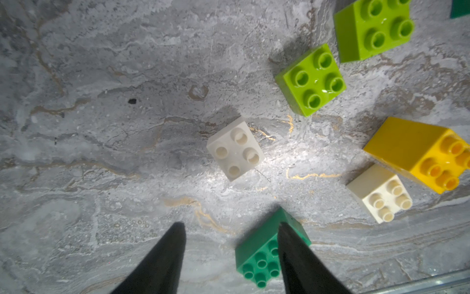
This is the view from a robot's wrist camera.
Prompt: Tell me whether the jaws would still fall short of the dark green brick at x=261, y=250 once pushed 5 cm along their axis.
(A) No (B) Yes
Response: A

Prompt: Tell me whether the jaws would still fall short of the white brick at x=235, y=149 once pushed 6 cm along their axis.
(A) Yes (B) No
Response: B

Prompt: In order to align with the dark green brick at x=261, y=250, should the arm translate left or right?
(A) right (B) left
Response: A

